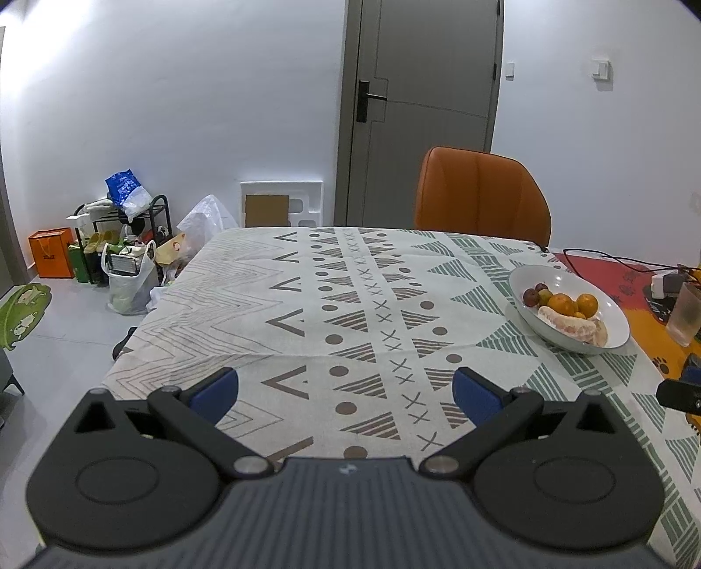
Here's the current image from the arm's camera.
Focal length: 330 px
(1) Estimate the true distance between pixel 210,218 and pixel 220,192. Report lengths in feet. Use a full sentence.
Solution: Pixel 220,192 lies at a distance from pixel 210,218 of about 0.8 ft.
(2) If you measured from the camera, would pixel 482,448 or pixel 70,320 be closer? Use a full sentence.
Solution: Comparing how far pixel 482,448 and pixel 70,320 are from the camera, the nearer is pixel 482,448.
(3) How far away from the viewer does pixel 220,192 sit (feet)? Use a full sentence.
Solution: In camera coordinates, pixel 220,192 has a depth of 5.5 ft.
(4) Estimate the distance between the camera and pixel 210,218. Report lengths in feet. Use a full sentence.
Solution: The range from the camera to pixel 210,218 is 5.0 ft.
(5) Depth reading at pixel 527,78 (feet)? Use a full sentence.
Solution: The distance between the lens and pixel 527,78 is 3.9 ft.
